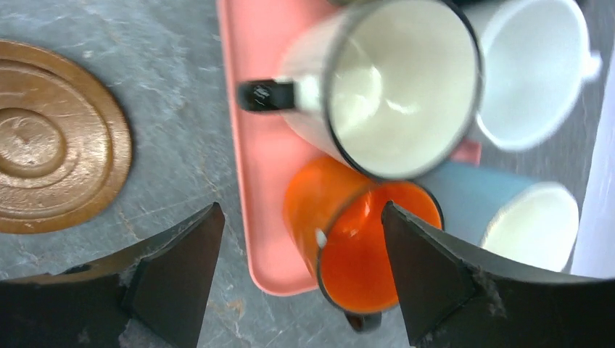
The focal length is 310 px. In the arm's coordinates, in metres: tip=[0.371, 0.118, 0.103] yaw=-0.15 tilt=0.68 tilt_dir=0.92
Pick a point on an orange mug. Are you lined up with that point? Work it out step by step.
Orange mug: pixel (336, 199)
Spot straight below the gripper: (258, 162)
Offset right in the image ≈ 0.031 m
Offset up in the image ≈ -0.009 m
Image right, in the arm's axes = (cos(yaw), sin(yaw)) = (cos(-0.15), sin(-0.15)) = (0.989, -0.149)
Image up, in the arm's axes = (-sin(yaw), cos(yaw)) = (0.149, 0.989)
Move = offset right × image right + offset up × image up = 0.031 × (0.989, -0.149) + (-0.009) × (0.149, 0.989) = (0.029, -0.014) m
New position = tip + move = (0.371, 0.118) + (0.029, -0.014) = (0.400, 0.104) m
Distance to move = √(0.029² + (-0.014)²) = 0.032 m
Lined up (within 0.02 m)? 0.032 ≥ 0.02, so no
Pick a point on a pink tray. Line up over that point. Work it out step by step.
Pink tray: pixel (261, 25)
Spot straight below the gripper: (258, 162)
Offset right in the image ≈ 0.005 m
Offset up in the image ≈ 0.094 m
Image right, in the arm's axes = (cos(yaw), sin(yaw)) = (cos(-0.15), sin(-0.15)) = (0.989, -0.149)
Image up, in the arm's axes = (-sin(yaw), cos(yaw)) = (0.149, 0.989)
Move = offset right × image right + offset up × image up = 0.005 × (0.989, -0.149) + 0.094 × (0.149, 0.989) = (0.019, 0.092) m
New position = tip + move = (0.371, 0.118) + (0.019, 0.092) = (0.390, 0.210) m
Distance to move = √(0.019² + 0.092²) = 0.094 m
Already lined up (within 0.02 m)? 0.094 ≥ 0.02, so no
